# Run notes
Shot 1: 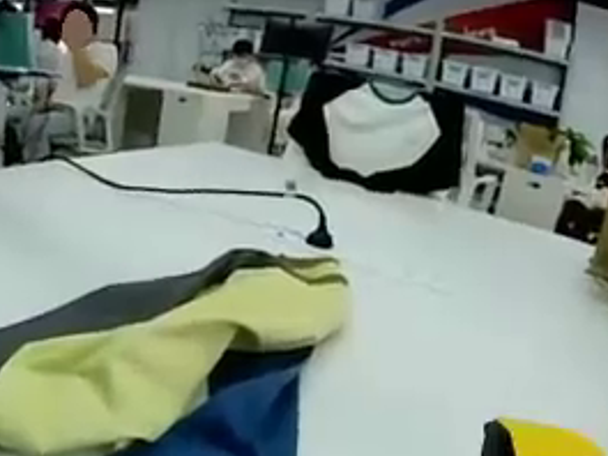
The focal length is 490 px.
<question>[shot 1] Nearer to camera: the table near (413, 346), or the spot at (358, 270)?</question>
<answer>The table near (413, 346).</answer>
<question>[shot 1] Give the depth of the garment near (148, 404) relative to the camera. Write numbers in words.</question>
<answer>Twenty-five centimetres.</answer>
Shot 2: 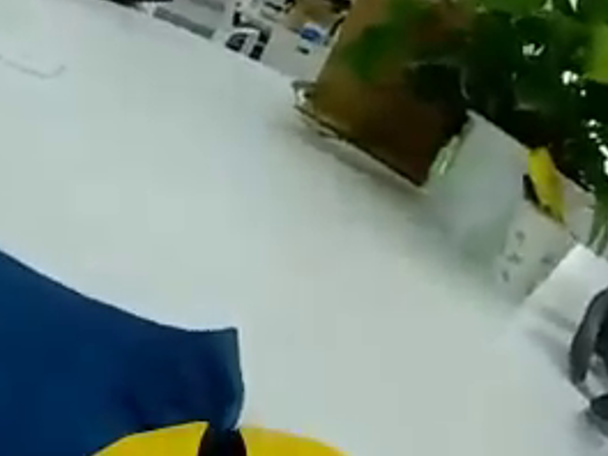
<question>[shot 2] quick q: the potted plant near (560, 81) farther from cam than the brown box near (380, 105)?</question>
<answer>No.</answer>
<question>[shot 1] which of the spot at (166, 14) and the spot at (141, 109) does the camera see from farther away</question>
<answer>The spot at (166, 14).</answer>
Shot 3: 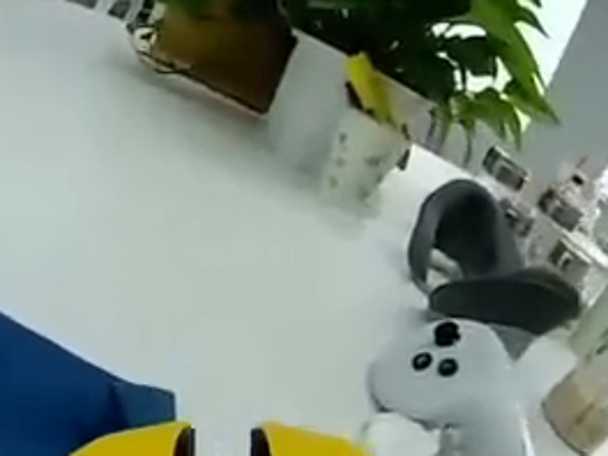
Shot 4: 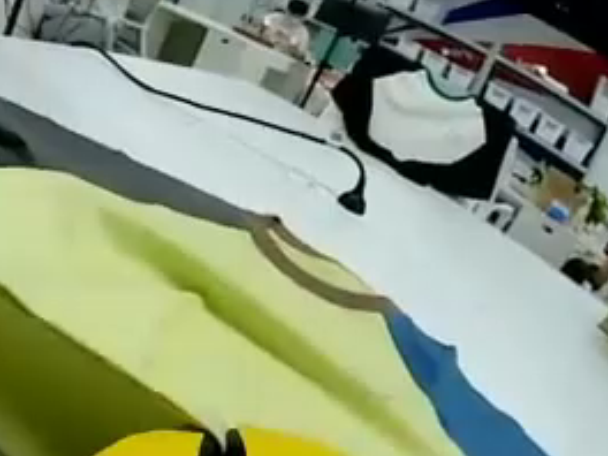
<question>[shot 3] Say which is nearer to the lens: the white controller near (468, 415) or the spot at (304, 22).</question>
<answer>The white controller near (468, 415).</answer>
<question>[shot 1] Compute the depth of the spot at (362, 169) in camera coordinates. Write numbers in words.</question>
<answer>One hundred twenty-one centimetres.</answer>
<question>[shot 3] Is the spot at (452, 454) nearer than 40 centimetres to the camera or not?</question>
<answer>Yes.</answer>
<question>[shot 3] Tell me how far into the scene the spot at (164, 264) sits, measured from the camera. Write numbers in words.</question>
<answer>Twenty-four centimetres.</answer>
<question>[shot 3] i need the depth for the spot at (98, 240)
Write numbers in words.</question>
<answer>Twenty-three centimetres.</answer>
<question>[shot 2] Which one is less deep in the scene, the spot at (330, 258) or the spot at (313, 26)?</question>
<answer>The spot at (330, 258).</answer>
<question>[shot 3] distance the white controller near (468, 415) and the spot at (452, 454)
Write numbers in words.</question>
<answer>Two centimetres.</answer>
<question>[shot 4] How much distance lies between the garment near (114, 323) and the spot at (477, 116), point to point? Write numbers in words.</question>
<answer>One hundred thirteen centimetres.</answer>
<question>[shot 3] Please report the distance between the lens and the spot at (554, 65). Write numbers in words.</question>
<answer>Two hundred thirty centimetres.</answer>
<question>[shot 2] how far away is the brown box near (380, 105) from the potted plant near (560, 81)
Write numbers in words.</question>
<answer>Thirty centimetres.</answer>
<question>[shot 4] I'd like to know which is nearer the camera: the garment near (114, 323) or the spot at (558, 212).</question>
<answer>The garment near (114, 323).</answer>
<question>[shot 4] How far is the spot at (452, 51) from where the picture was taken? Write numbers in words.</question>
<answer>Four hundred eighty-six centimetres.</answer>
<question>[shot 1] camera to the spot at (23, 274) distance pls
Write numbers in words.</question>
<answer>Forty centimetres.</answer>
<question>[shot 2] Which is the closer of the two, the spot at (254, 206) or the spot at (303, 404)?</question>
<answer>The spot at (303, 404).</answer>
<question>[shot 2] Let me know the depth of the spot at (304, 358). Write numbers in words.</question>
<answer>Twenty-two centimetres.</answer>
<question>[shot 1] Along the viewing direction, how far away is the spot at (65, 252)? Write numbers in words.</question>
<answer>Forty-seven centimetres.</answer>
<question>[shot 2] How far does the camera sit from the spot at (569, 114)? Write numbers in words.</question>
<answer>Forty-two centimetres.</answer>
